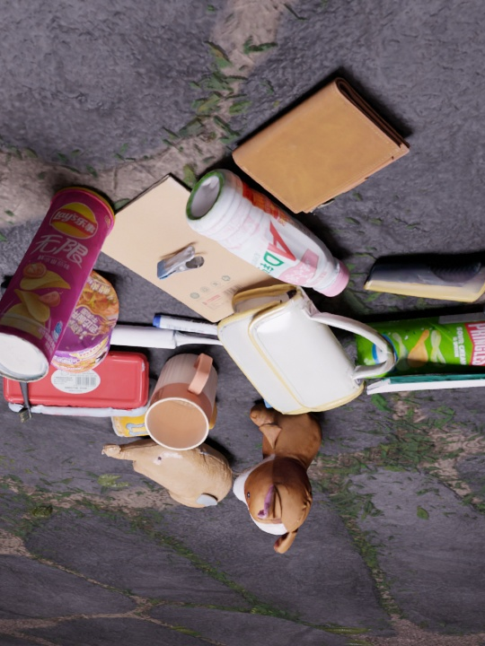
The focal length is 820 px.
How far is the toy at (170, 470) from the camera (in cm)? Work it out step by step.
Edges: (115, 444), (211, 506)
Real size ~ 18.0 cm
Apparent size = sqrt((211 - 115)**2 + (506 - 444)**2) = 114 px
Distance = focal length * real size / apparent size = 820 * 18.0 / 114 = 129.5 cm
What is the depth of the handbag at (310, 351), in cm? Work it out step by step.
Edges: (237, 293), (385, 375)
Real size ~ 19.3 cm
Apparent size = sqrt((385 - 237)**2 + (375 - 293)**2) = 169 px
Distance = focal length * real size / apparent size = 820 * 19.3 / 169 = 93.6 cm
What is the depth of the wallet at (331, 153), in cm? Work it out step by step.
Edges: (263, 189), (376, 111)
Real size ~ 12.8 cm
Apparent size = sqrt((376 - 263)**2 + (189 - 111)**2) = 137 px
Distance = focal length * real size / apparent size = 820 * 12.8 / 137 = 76.6 cm
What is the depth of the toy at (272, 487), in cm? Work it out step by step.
Edges: (308, 413), (277, 552)
Real size ~ 20.0 cm
Apparent size = sqrt((308 - 277)**2 + (552 - 413)**2) = 142 px
Distance = focal length * real size / apparent size = 820 * 20.0 / 142 = 115.5 cm
